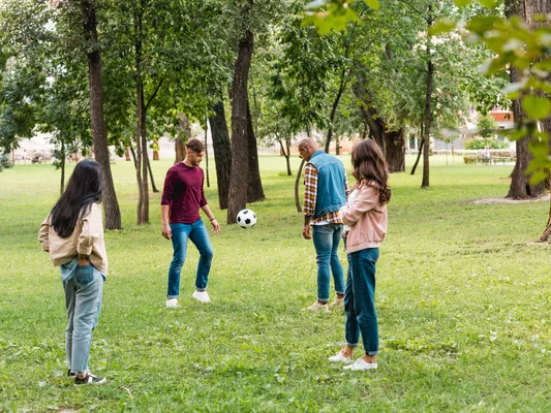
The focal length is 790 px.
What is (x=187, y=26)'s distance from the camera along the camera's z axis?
21.4m

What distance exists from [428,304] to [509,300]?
895 millimetres

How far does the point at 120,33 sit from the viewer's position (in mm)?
21449

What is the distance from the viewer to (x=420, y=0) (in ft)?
85.4

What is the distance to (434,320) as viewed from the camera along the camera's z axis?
820 centimetres

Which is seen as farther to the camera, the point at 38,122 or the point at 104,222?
the point at 38,122

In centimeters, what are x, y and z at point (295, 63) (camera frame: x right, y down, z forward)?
(56, -408, 2249)

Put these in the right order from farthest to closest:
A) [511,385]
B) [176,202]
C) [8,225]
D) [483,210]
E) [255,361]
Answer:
[8,225] → [483,210] → [176,202] → [255,361] → [511,385]

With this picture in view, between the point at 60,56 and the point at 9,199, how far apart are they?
18.1m

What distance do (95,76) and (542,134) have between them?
20.6m

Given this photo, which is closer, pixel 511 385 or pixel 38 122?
pixel 511 385

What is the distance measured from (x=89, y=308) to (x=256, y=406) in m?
1.59

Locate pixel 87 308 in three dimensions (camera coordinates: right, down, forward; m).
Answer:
(-1.44, 0.78, 6.05)

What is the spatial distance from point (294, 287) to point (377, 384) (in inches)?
204

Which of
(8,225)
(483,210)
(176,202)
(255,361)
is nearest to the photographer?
(255,361)

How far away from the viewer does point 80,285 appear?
237 inches

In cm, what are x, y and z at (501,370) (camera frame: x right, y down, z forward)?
(174, 126, 608)

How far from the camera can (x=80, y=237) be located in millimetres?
5855

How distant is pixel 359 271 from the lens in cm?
619

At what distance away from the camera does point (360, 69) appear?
80.9 ft

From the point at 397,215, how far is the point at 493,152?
1675 inches

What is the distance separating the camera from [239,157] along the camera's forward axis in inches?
892

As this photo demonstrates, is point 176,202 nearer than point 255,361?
No
